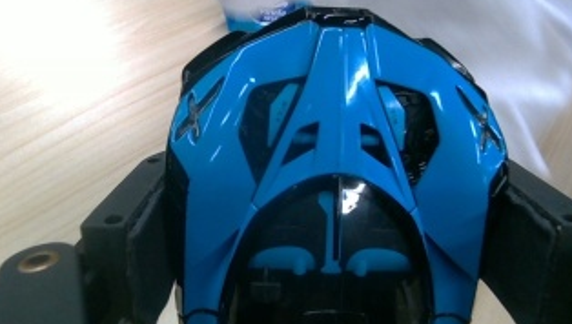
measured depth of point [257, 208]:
69 millimetres.
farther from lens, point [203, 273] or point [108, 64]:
Point [108, 64].
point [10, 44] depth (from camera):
271 millimetres.
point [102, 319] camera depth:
68 millimetres.
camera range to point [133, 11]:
317 millimetres.
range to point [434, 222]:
72 millimetres.
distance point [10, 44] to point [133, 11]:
92 millimetres.
